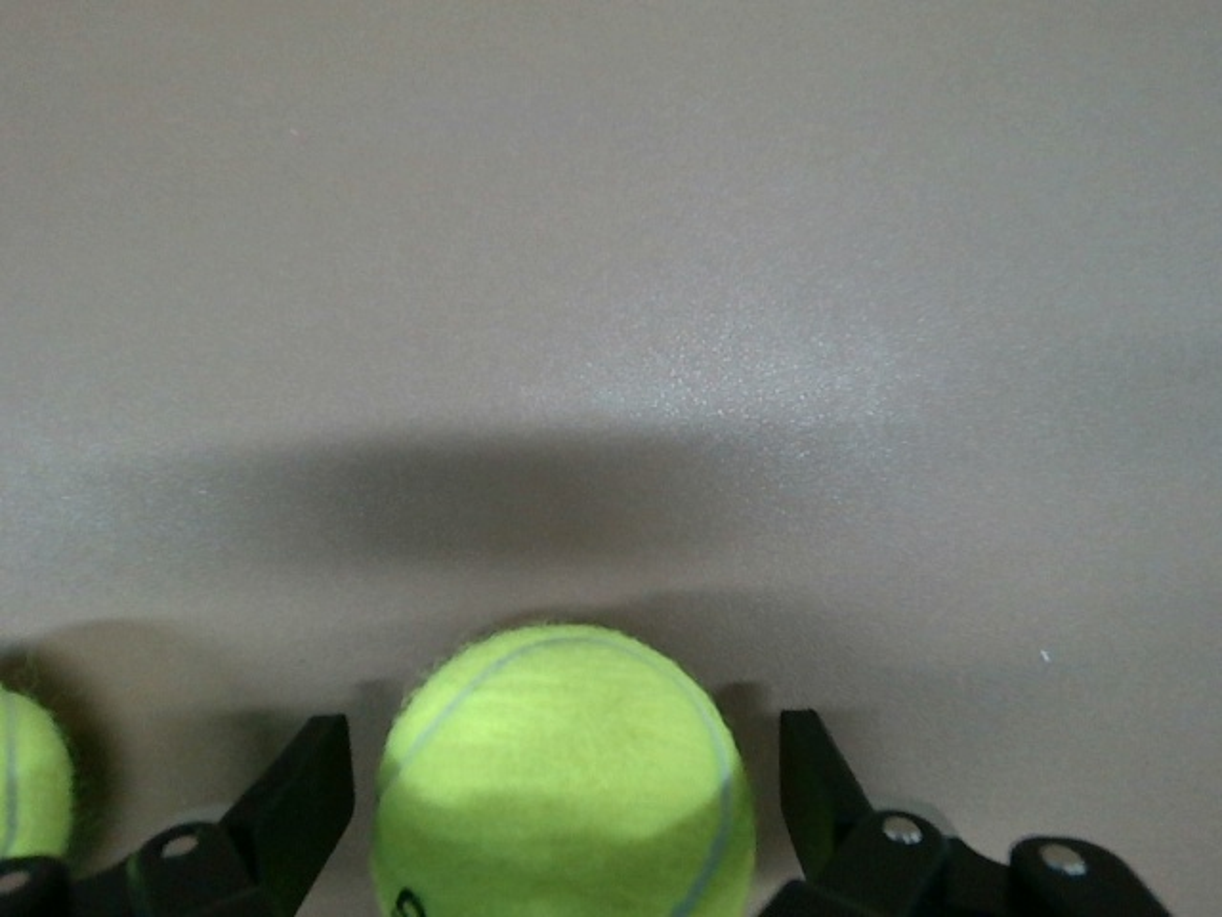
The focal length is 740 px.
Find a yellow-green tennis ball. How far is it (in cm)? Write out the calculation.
Position in the image: (562, 778)
Opposite edges: (380, 770), (743, 770)
Apparent size = 743 - 380 = 363 px
Actual size ≈ 6.4 cm
Distance = focal length · actual size / apparent size = 740 · 6.4 / 363 = 13.0 cm
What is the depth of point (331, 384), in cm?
16.8
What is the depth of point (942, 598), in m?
0.16
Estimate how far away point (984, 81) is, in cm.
16.3
